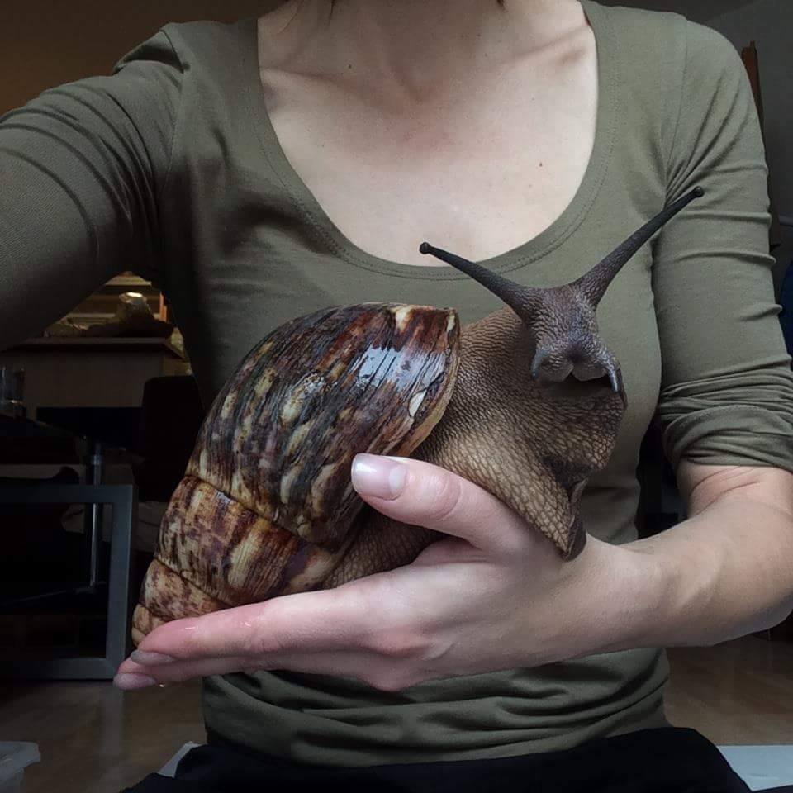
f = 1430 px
Is the distance from the camera to the snail shell smaller than the distance from the camera to the spot at (782,543)? Reply YES or NO. YES
Guess how far the giant african land snail is from the lens. Use cm. Just the number. 45.3
depth from camera for the spot at (230,114)
Use cm. Just the number. 59.6
Can you tell how far the spot at (405,25) is from the camera in cm? Just the number. 62.3
